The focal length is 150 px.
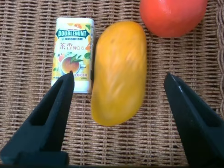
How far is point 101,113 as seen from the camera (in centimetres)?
15.7

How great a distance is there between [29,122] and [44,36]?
162mm

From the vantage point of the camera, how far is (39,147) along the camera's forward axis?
65mm

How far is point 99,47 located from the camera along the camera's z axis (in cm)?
16.1

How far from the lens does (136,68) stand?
6.08 inches

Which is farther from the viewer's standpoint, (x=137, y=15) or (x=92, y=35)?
(x=137, y=15)

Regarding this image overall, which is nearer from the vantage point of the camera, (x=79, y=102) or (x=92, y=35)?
(x=92, y=35)

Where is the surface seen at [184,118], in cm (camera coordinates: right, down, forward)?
(4.5, 2.2, 9.5)

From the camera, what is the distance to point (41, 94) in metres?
0.196

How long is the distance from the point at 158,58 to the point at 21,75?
185mm

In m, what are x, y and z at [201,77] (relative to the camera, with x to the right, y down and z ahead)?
(0.120, -0.008, 0.207)

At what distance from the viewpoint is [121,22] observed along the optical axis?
16.6 centimetres

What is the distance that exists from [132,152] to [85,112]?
0.078 metres

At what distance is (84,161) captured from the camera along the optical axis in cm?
18.7

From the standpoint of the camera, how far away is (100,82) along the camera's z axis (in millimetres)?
156

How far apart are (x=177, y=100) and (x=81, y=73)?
0.094m

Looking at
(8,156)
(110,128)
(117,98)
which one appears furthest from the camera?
(110,128)
